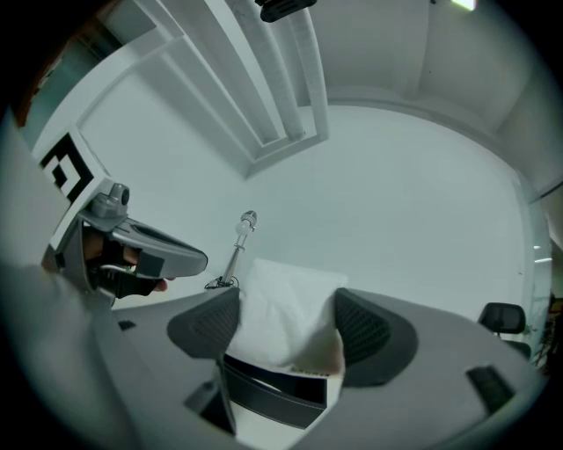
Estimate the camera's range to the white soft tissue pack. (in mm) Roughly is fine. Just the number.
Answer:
86
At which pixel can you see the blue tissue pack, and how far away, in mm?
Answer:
not found
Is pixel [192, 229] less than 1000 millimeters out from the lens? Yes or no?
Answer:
yes
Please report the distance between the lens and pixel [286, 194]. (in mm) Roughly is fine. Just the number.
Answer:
788
